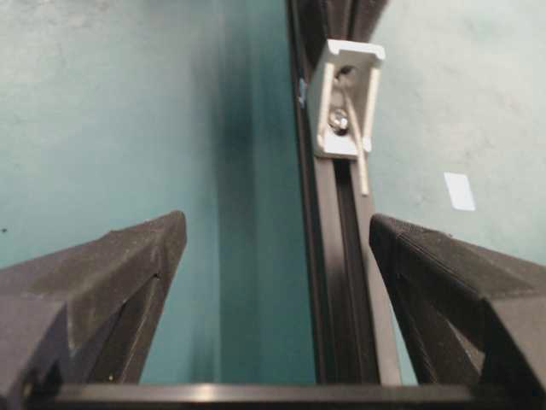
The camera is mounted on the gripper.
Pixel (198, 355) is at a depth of 17.8 cm.
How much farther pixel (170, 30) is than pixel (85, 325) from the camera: 15.4 cm.
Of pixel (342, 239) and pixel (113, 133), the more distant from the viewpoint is pixel (113, 133).
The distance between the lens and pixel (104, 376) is 12.2 cm.
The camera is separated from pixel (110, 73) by 22.9 cm.
